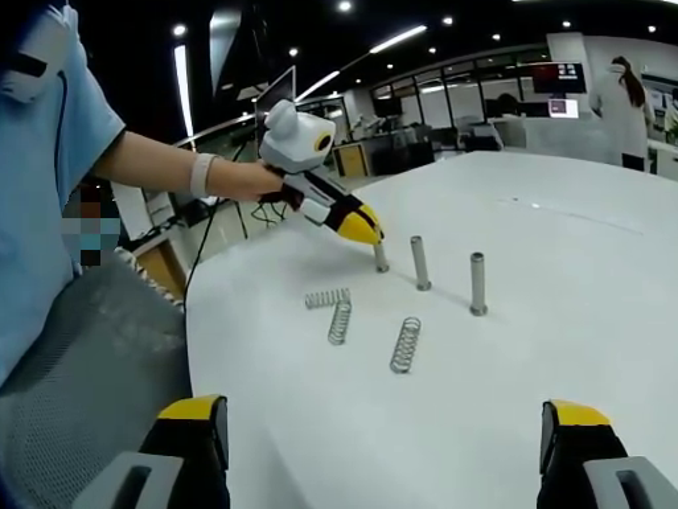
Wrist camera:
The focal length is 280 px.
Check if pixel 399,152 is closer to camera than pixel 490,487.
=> No
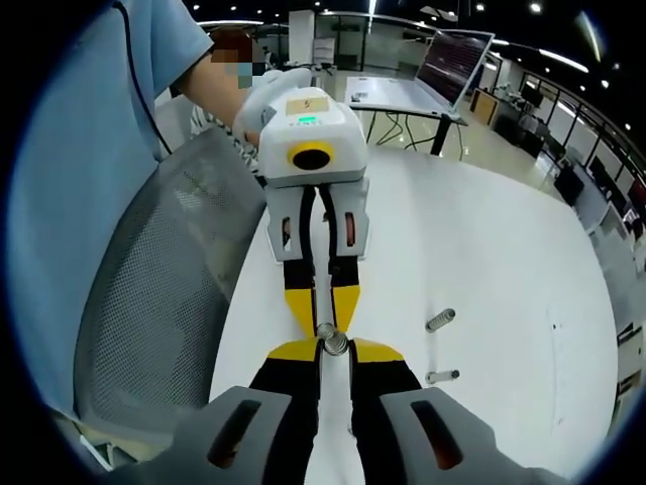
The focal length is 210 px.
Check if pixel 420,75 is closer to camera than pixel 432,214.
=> No
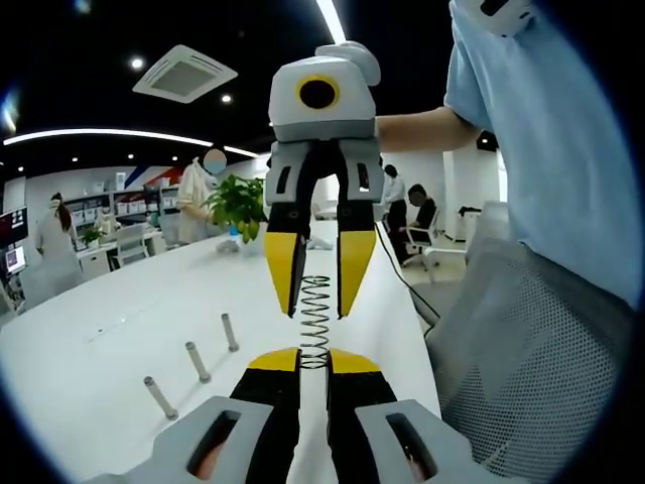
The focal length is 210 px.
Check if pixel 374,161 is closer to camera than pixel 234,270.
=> Yes
